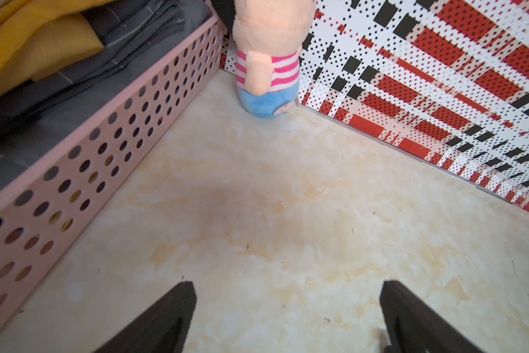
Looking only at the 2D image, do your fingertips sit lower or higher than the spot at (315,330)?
higher

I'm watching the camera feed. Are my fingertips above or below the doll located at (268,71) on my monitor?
below

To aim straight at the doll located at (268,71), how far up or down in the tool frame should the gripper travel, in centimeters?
8.5 centimeters up

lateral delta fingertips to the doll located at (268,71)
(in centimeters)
1.8 centimeters left

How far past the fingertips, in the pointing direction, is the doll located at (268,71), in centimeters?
approximately 16.8 centimeters

